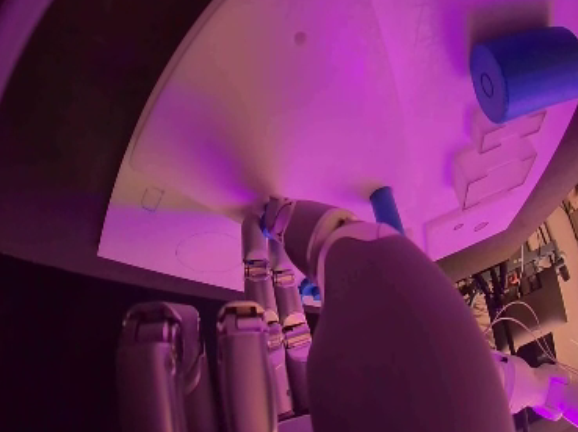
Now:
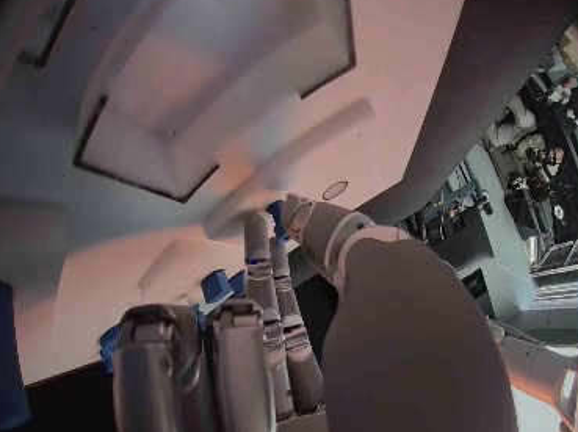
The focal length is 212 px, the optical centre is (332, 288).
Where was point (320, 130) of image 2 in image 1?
[491, 196]
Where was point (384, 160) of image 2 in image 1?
[504, 215]
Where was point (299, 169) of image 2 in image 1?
[478, 211]
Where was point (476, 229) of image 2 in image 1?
[552, 291]
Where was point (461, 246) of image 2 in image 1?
[535, 306]
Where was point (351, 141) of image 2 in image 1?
[499, 203]
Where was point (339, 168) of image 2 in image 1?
[488, 215]
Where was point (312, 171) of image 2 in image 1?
[480, 213]
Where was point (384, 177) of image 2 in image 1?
[499, 225]
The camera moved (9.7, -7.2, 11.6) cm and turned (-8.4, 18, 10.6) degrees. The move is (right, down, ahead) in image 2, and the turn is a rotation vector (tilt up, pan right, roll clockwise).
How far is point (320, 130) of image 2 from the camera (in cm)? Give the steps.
In image 1: (491, 196)
Lens distortion: too large to triangulate
Estimated depth ≈ 9.4 cm
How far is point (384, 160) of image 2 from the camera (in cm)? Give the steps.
In image 1: (504, 215)
Lens distortion: too large to triangulate
Estimated depth ≈ 16.2 cm
